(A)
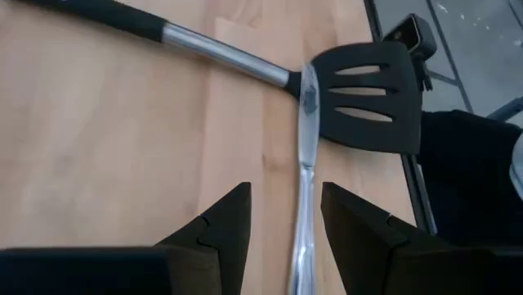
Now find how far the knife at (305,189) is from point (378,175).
Approximately 0.088 metres.
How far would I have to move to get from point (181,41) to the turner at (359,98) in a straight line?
Approximately 0.161 metres.
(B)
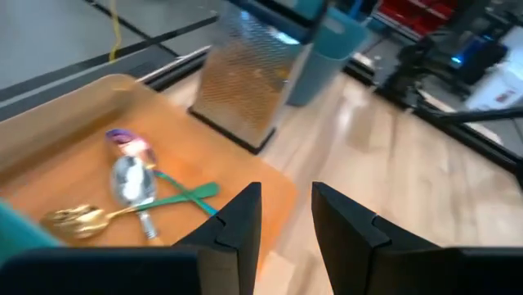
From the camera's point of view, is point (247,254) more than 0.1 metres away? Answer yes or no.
No.
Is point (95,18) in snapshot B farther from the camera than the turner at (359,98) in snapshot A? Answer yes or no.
Yes.
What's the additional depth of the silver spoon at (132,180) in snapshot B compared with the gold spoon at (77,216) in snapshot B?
Approximately 0.042 metres.
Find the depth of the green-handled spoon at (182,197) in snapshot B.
Approximately 0.304 metres.
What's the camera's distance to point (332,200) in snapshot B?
Approximately 0.086 metres.
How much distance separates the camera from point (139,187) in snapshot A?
Approximately 0.168 metres.
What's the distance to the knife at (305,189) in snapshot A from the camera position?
Approximately 0.210 metres.
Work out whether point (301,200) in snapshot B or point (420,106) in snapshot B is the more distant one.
Point (420,106) in snapshot B.
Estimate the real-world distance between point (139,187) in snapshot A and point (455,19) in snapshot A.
Approximately 3.475 metres.
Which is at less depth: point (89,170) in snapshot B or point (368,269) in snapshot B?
Point (368,269) in snapshot B.
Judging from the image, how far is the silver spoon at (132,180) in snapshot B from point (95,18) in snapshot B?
Approximately 2.194 metres.
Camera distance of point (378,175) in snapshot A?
Approximately 0.253 metres.
